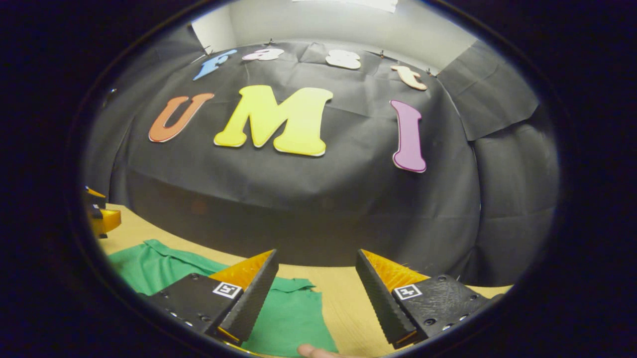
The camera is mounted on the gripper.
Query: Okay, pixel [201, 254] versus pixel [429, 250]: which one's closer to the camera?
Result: Pixel [201, 254]
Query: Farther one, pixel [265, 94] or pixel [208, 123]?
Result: Pixel [265, 94]
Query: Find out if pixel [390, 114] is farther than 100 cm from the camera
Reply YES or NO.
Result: NO
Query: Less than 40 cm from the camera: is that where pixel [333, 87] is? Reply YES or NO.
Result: NO
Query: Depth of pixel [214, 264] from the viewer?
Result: 26 cm
